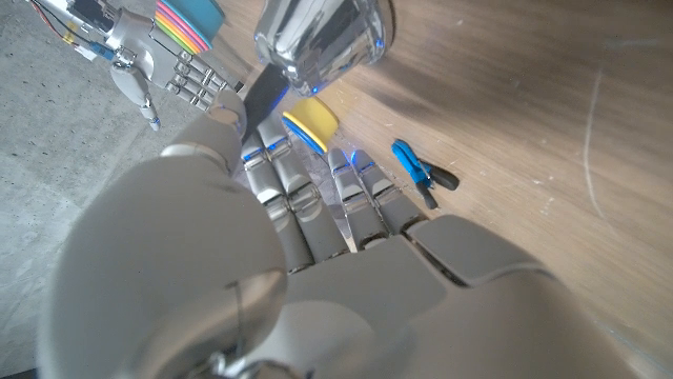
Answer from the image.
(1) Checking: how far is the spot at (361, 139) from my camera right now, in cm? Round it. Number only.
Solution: 36
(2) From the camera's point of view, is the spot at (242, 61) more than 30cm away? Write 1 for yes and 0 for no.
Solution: 1
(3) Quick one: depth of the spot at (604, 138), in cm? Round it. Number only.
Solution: 9
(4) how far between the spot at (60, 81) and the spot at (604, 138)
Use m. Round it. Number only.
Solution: 1.08
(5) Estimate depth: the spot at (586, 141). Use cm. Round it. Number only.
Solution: 10
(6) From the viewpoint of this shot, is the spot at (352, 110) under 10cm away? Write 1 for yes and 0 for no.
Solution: 0
